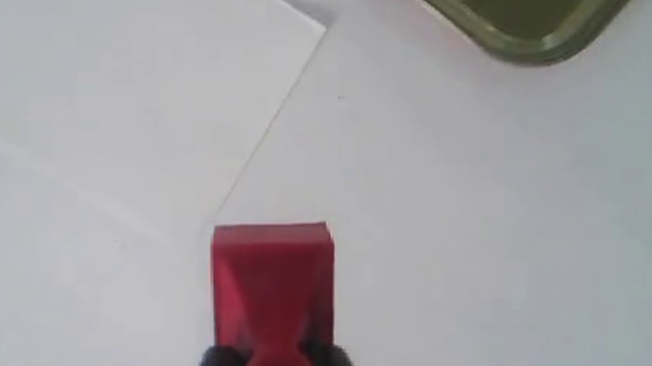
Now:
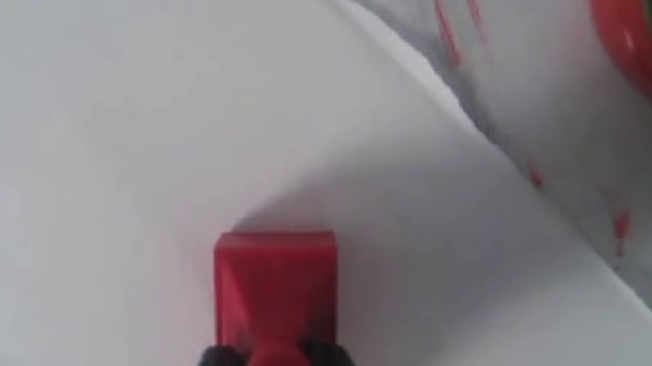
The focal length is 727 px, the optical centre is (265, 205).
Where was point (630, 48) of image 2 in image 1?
out of view
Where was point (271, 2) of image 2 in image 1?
out of view
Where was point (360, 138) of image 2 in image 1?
out of view
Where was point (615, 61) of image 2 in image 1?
out of view
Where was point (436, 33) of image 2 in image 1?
out of view
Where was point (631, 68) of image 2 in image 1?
out of view
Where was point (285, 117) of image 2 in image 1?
out of view
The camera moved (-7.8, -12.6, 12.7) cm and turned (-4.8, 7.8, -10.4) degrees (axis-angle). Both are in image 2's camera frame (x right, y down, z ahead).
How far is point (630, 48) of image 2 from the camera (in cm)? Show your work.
In image 1: out of view, so can't triangulate
Estimated depth ≈ 10.9 cm
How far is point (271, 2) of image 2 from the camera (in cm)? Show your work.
In image 1: out of view, so can't triangulate
Estimated depth ≈ 11.8 cm
